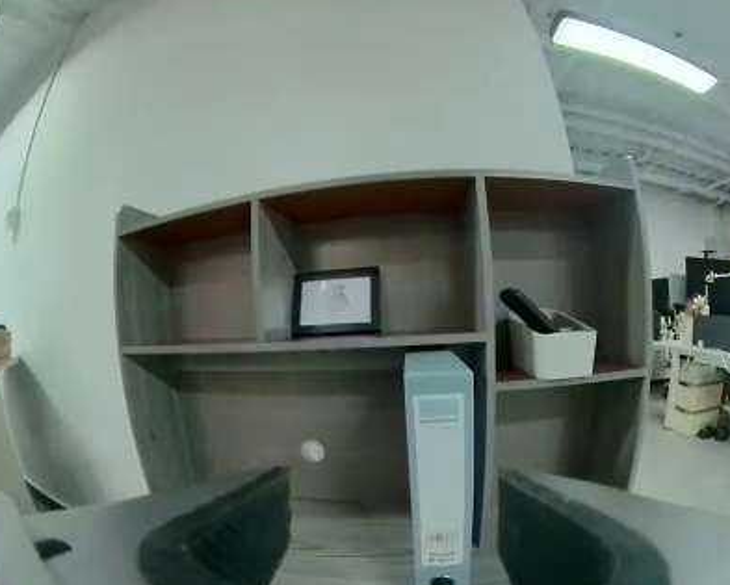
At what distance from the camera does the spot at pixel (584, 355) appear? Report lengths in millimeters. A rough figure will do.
Roughly 295 millimetres from the viewpoint.
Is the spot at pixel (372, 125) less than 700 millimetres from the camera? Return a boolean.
true
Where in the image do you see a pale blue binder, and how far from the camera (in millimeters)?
(441, 487), 203 millimetres
